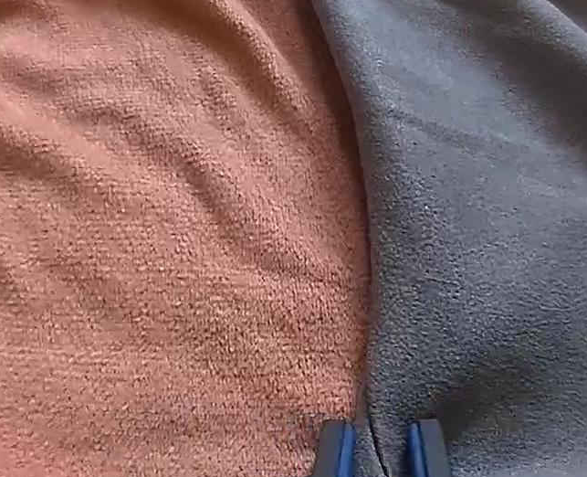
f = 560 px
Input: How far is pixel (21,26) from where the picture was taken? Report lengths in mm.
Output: 177
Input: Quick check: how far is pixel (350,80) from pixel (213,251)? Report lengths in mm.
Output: 62
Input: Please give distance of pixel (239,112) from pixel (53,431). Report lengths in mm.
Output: 101
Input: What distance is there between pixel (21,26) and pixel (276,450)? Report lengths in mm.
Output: 167
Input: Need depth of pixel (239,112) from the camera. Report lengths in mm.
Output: 163
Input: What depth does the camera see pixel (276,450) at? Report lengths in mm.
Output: 119
